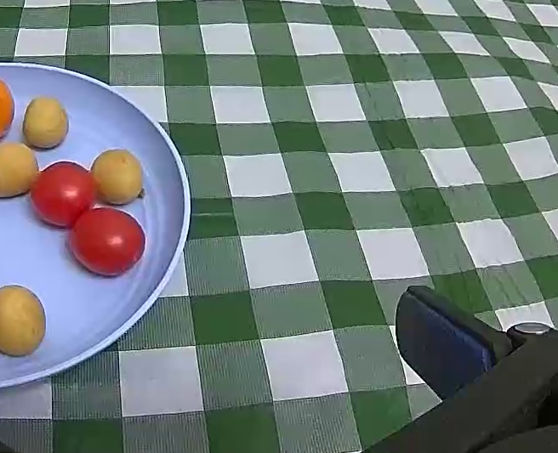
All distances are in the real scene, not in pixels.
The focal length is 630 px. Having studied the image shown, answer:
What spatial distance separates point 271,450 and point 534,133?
11.01 inches

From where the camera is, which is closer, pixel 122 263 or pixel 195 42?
pixel 122 263

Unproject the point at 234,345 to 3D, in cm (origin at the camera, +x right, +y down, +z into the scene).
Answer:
(-1.9, 5.3, 28.0)

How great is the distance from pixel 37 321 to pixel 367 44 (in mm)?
303

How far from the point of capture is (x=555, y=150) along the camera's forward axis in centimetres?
39.9

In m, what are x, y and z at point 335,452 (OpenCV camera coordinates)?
(0.025, 0.094, 0.253)

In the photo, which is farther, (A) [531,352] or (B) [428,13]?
(B) [428,13]

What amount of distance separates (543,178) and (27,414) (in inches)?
12.72

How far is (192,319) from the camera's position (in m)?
0.285

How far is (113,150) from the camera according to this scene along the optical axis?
31.1cm

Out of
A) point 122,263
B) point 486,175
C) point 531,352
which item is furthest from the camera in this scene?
point 486,175

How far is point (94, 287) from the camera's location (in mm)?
283

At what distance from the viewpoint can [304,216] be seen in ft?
1.105

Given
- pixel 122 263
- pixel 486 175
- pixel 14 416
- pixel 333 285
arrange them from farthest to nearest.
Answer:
pixel 486 175
pixel 333 285
pixel 122 263
pixel 14 416

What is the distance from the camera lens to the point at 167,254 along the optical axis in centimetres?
28.1

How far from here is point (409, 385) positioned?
28.1 centimetres

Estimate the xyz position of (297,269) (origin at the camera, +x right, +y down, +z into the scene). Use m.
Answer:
(0.009, 0.021, 0.313)

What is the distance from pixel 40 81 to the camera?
337mm

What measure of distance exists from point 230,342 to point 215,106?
0.162m

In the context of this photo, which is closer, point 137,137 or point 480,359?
point 480,359

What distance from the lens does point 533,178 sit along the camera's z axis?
383mm

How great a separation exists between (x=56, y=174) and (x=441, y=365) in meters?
0.226

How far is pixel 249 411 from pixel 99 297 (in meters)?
0.085
